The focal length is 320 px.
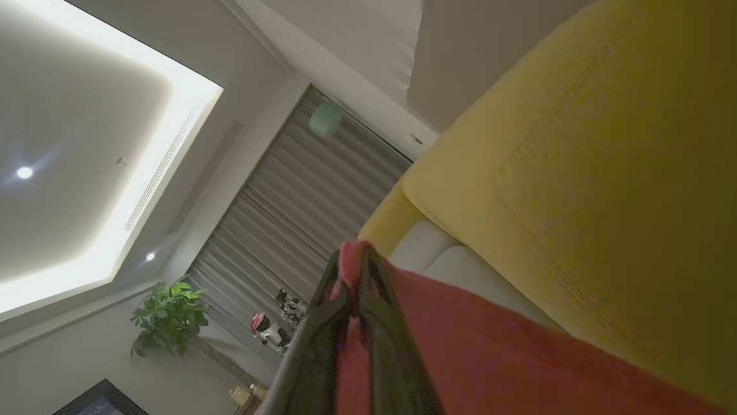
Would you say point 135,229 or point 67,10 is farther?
point 135,229

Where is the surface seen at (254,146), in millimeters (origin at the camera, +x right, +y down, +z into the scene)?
(-1276, -679, 3580)

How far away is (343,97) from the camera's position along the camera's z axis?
277.4 centimetres

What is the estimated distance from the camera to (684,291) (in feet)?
0.759

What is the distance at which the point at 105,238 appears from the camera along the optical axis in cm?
269.3

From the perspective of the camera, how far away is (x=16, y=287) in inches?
81.11

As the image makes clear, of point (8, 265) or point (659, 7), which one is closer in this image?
point (659, 7)

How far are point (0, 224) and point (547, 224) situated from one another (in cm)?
293.5

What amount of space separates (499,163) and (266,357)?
4.066 m

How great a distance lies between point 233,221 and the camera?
372.3cm

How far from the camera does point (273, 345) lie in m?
3.364

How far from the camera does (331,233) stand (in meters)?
3.626

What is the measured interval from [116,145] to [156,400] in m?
2.118

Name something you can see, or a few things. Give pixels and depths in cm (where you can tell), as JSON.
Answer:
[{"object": "yellow backrest", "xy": [584, 188], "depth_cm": 24.7}, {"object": "red fabric", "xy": [520, 375]}]

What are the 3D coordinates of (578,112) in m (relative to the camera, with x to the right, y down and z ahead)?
(0.159, -0.072, 0.253)

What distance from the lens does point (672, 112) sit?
9.03 inches

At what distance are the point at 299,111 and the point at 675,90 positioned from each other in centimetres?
364.6

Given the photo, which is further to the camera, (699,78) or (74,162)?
(74,162)
